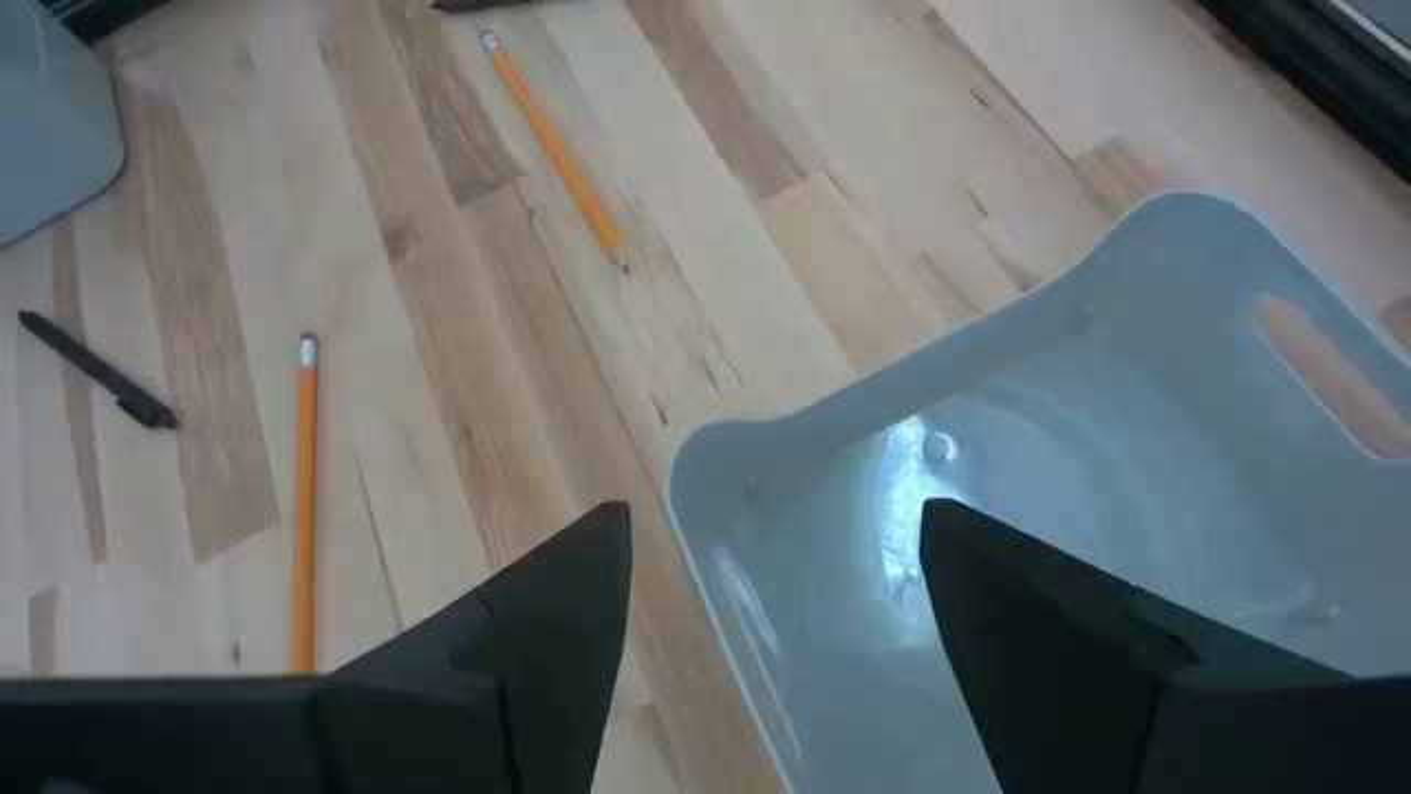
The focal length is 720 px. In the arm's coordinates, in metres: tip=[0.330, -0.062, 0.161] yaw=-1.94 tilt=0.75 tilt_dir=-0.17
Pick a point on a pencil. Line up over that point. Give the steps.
Pencil: pixel (565, 166)
Where the gripper would land: (821, 618)
Offset right in the picture ≈ -0.117 m
Offset up in the picture ≈ 0.225 m
Picture right, in the arm's axes = (cos(yaw), sin(yaw)) = (cos(-1.94), sin(-1.94)) = (-0.361, -0.933)
Picture up, in the arm's axes = (-sin(yaw), cos(yaw)) = (0.933, -0.361)
Move = offset right × picture right + offset up × picture up = -0.117 × (-0.361, -0.933) + 0.225 × (0.933, -0.361) = (0.252, 0.028) m
New position = tip + move = (0.330, -0.062) + (0.252, 0.028) = (0.582, -0.034) m
Distance to move = √(0.252² + 0.028²) = 0.254 m
Already lined up (within 0.02 m)? 0.254 ≥ 0.02, so no
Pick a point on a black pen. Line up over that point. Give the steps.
Black pen: pixel (139, 404)
Where the gripper would land: (821, 618)
Offset right in the picture ≈ -0.337 m
Offset up in the picture ≈ 0.109 m
Picture right, in the arm's axes = (cos(yaw), sin(yaw)) = (cos(-1.94), sin(-1.94)) = (-0.361, -0.933)
Picture up, in the arm's axes = (-sin(yaw), cos(yaw)) = (0.933, -0.361)
Move = offset right × picture right + offset up × picture up = -0.337 × (-0.361, -0.933) + 0.109 × (0.933, -0.361) = (0.223, 0.275) m
New position = tip + move = (0.330, -0.062) + (0.223, 0.275) = (0.553, 0.213) m
Distance to move = √(0.223² + 0.275²) = 0.354 m
Already lined up (within 0.02 m)? 0.354 ≥ 0.02, so no
